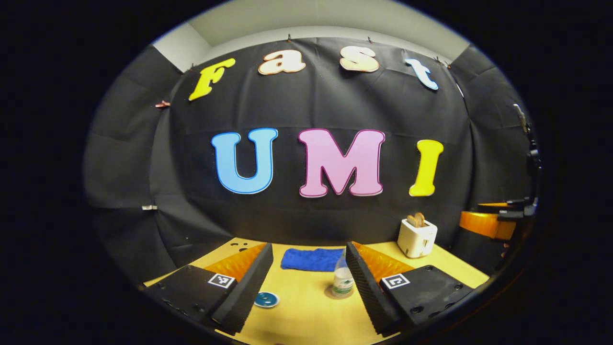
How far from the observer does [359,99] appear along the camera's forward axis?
1.790 feet

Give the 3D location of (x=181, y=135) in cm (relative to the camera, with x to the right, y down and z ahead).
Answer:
(-72.9, -26.6, 63.3)

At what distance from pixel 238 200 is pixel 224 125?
410mm

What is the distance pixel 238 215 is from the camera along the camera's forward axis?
2.280 ft

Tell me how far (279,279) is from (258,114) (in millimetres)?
767

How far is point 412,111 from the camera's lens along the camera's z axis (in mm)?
503

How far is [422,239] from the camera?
42.5cm

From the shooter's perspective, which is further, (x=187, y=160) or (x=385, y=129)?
(x=187, y=160)

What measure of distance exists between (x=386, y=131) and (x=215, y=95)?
2.824 ft

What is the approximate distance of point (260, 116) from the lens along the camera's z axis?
1.957 ft

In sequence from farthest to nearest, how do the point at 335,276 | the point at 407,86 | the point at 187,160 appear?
1. the point at 187,160
2. the point at 407,86
3. the point at 335,276

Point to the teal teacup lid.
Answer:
(266, 300)

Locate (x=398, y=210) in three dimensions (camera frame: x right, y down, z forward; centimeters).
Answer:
(42.1, 17.9, 60.2)

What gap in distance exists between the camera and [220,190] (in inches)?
26.34

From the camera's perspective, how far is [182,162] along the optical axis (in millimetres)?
655

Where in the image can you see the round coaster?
(335, 293)

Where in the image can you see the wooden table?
[301, 316]

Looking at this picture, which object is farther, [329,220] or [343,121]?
[329,220]

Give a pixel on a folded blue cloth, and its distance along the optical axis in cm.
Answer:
(311, 258), 56.8 cm

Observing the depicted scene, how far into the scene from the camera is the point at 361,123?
0.561m

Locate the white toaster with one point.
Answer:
(417, 237)

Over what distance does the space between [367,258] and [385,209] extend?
0.593 m
